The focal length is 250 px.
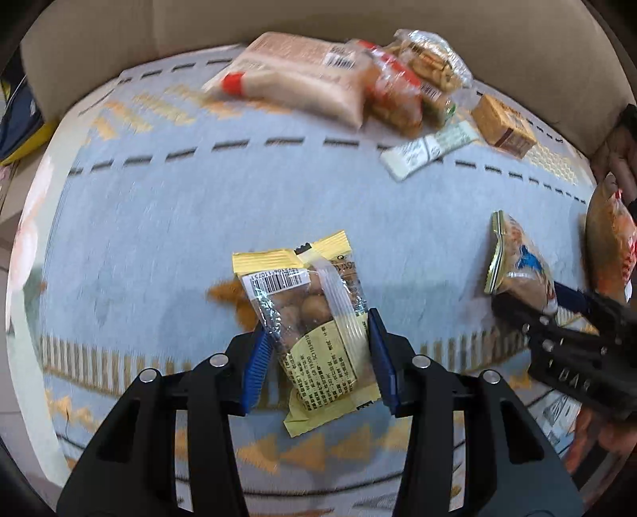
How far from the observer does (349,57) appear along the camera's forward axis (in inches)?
6.05

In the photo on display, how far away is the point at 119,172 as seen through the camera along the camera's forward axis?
0.440 ft

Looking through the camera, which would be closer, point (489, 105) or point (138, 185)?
point (138, 185)

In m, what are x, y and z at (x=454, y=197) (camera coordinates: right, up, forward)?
(0.107, 0.047, 0.166)

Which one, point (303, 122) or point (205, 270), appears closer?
point (205, 270)

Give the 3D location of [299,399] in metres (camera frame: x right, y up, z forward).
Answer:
(-0.009, -0.071, 0.108)

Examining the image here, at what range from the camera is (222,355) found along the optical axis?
0.08m

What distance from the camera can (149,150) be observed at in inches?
5.65

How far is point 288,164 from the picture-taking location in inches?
5.97

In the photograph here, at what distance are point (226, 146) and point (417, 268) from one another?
153mm

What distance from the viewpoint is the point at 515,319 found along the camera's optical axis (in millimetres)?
136

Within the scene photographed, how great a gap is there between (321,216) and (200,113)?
0.14 m

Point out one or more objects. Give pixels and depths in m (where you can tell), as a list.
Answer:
- yellow nut packet (318,318): 0.110 m
- large pale packet (302,75): 0.152 m
- red-and-clear bag (393,95)
- orange packet (611,247)
- beige upholstered seat (119,35)
- tan biscuit box (503,123): 0.169 m

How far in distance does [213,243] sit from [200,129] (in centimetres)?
9.9

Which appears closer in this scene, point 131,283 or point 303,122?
point 131,283

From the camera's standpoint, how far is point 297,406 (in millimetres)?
108

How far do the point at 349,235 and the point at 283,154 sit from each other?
0.07 meters

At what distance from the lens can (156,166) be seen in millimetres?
141
